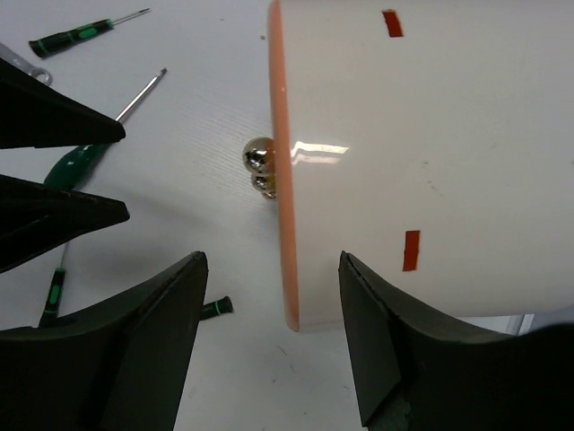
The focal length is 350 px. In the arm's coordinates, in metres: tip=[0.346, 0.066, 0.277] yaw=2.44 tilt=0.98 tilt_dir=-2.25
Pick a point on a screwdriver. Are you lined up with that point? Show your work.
Screwdriver: at (48, 45)
Going straight down, the gripper lands at: (276, 259)
Error right in the image ~ -0.288 m
Error up in the image ~ 0.250 m
Image right, in the arm's axes = (cos(yaw), sin(yaw)) = (cos(2.44), sin(2.44)) = (-0.764, 0.645)
Image up, in the arm's axes = (-sin(yaw), cos(yaw)) = (-0.645, -0.764)
Move = error right * image right + error up * image up = -0.288 * (-0.764, 0.645) + 0.250 * (-0.645, -0.764) = (0.059, -0.377) m
New position = tip + move = (0.346, 0.066) + (0.059, -0.377) = (0.405, -0.311) m
Length of the move = sqrt(0.059**2 + (-0.377)**2) = 0.382 m
Lined up (within 0.02 m)? 0.382 >= 0.02, so no
